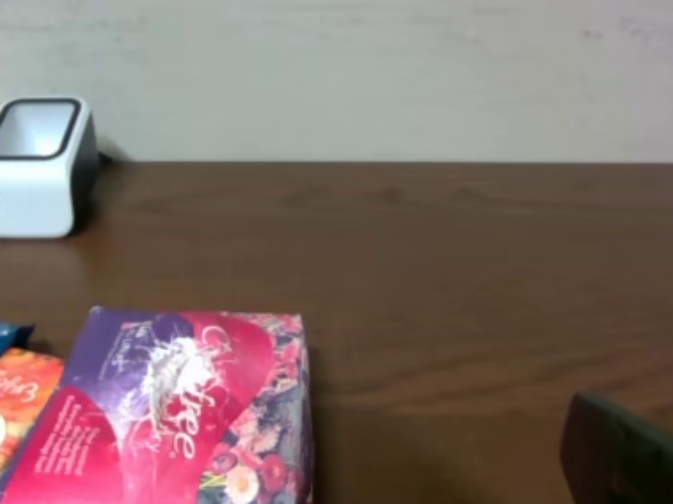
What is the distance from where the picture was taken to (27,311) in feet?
1.225

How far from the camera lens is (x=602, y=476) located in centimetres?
9.1

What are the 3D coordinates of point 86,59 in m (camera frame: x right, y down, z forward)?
(-0.240, -0.185, 0.524)

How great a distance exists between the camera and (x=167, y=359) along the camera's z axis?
25.9 centimetres

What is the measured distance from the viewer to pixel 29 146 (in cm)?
44.1

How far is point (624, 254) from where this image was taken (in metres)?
0.480

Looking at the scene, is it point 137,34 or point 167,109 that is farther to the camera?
point 167,109

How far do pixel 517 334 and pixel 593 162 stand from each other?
310 millimetres

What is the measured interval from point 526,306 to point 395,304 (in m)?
0.090

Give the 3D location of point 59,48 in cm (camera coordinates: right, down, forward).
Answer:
(-26.3, -19.4, 51.6)

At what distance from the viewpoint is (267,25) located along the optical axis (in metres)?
0.519

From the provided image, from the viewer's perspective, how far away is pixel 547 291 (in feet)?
1.416

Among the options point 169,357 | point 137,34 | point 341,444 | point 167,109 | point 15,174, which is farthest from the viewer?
point 167,109

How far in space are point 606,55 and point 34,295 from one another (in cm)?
53.1

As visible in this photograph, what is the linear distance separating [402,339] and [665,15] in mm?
393

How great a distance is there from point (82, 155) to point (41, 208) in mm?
61

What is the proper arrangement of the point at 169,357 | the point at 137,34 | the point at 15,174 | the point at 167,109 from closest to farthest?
the point at 169,357 → the point at 15,174 → the point at 137,34 → the point at 167,109

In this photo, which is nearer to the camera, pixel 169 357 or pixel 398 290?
pixel 169 357

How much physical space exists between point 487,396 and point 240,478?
173 millimetres

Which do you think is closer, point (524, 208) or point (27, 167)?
point (27, 167)

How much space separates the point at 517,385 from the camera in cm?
34.9

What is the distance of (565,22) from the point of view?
0.537m

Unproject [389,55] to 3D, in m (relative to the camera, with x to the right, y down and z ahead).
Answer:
(0.047, -0.181, 0.542)
